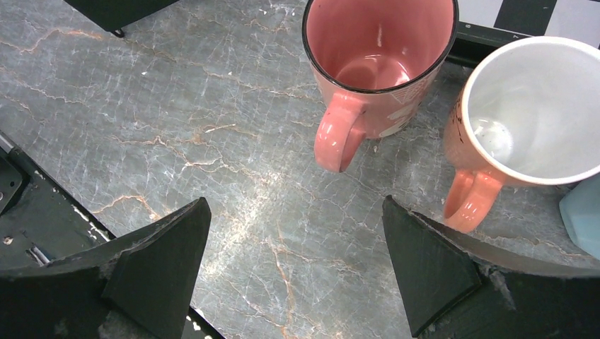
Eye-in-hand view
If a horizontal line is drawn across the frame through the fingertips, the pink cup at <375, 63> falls above it.
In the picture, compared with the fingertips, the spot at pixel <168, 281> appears lower.
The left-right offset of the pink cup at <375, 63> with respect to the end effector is 2.8 in to the right.
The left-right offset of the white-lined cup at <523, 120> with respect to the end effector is 6.7 in to the right.
